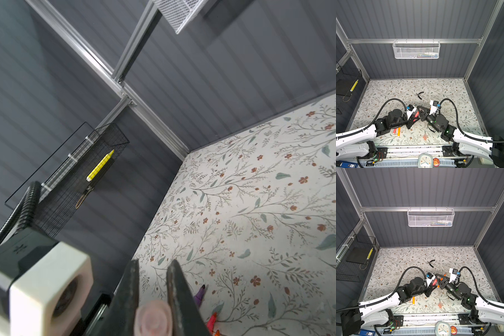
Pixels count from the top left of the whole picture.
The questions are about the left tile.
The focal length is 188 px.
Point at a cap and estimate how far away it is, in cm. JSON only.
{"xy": [153, 320], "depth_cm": 6.1}
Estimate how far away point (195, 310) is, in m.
0.061
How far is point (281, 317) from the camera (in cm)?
25.8
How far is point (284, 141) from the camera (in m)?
0.464
